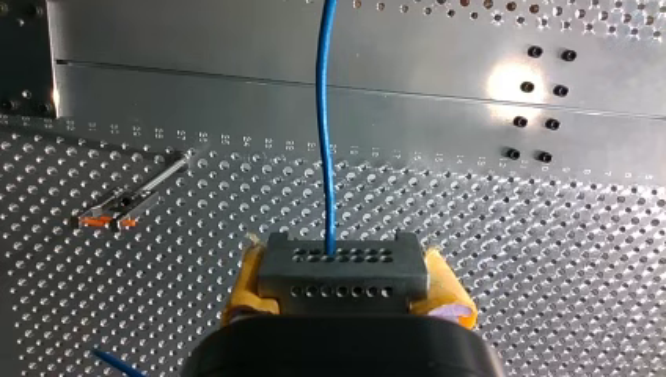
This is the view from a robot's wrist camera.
> Please compute the straight-line distance between point (459, 237) and the orange-marked clip at pixel (118, 211).
308 mm
> Would you say the orange-marked clip at pixel (118, 211) is behind point (62, 151), depth-wise, from the camera's view? Return a boolean.
false
> Distance of point (62, 151) relative to point (43, 25)?
109 mm
> How far from the camera would you say point (459, 237) is?
467 mm
> Check whether the distance from the camera to point (222, 99) exceeds 1000 mm. Return a boolean.
false
> Which is the more distant of point (330, 73) and point (219, 300)?
point (219, 300)
> Compute the norm of the vector from point (222, 99) to point (454, 234).
256 mm
